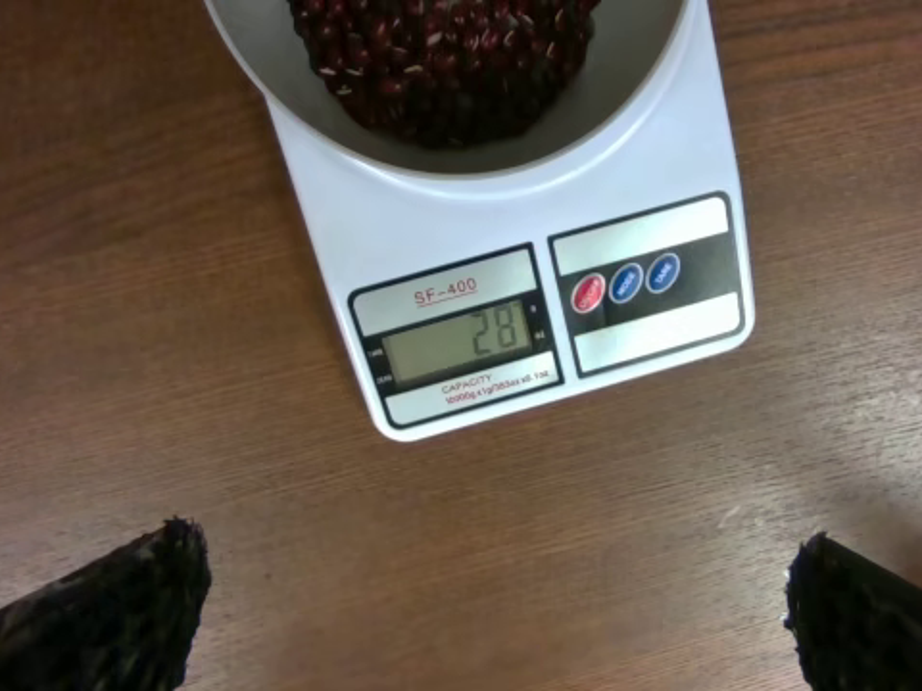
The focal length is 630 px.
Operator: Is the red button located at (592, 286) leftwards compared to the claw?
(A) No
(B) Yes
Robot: (A)
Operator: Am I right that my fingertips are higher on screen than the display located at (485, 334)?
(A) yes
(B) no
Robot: (B)
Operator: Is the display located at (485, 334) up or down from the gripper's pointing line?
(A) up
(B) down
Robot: (B)
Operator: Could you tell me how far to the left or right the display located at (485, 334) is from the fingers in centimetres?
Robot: Left: 0.9 cm
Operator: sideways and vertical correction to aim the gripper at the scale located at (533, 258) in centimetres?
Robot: Right: 0.9 cm / up: 0.2 cm
